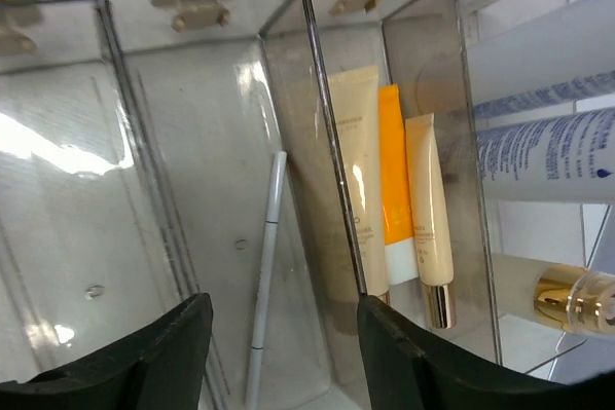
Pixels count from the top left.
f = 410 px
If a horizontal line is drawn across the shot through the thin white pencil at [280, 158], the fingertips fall below it.
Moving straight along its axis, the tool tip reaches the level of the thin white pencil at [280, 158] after 10.2 centimeters.
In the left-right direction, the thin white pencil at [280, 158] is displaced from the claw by 0.2 centimeters left.
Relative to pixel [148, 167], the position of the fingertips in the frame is lower.
